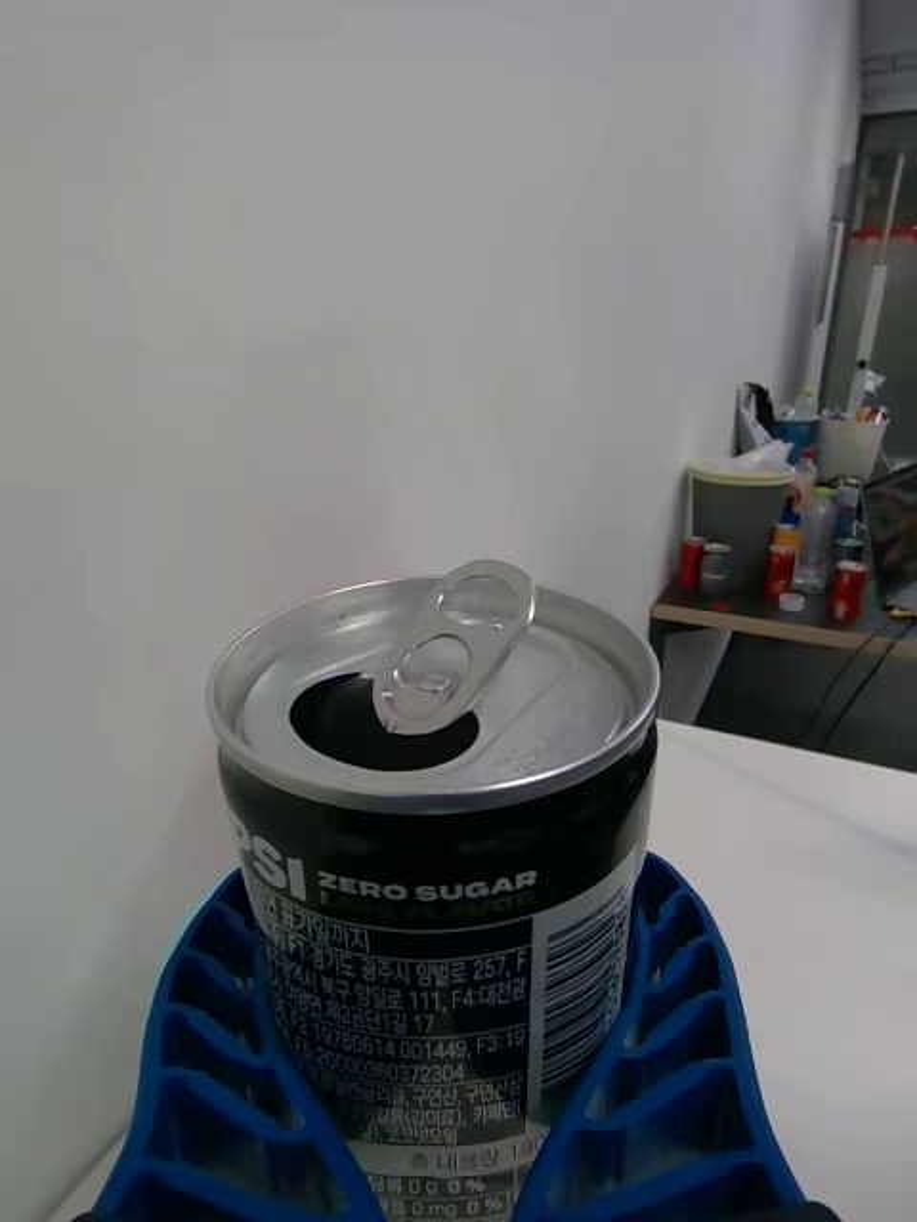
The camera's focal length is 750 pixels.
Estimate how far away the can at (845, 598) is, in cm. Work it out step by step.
Actual size ≈ 11.8 cm
Opposite edges: (841, 621), (853, 561)
Apparent size = √((853 - 841)² + (621 - 561)²) = 61 px
Distance from the camera = focal length × actual size / apparent size = 750 × 11.8 / 61 = 145.1 cm
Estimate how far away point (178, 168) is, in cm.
35.8
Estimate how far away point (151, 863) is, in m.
0.418
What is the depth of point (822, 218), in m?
3.544
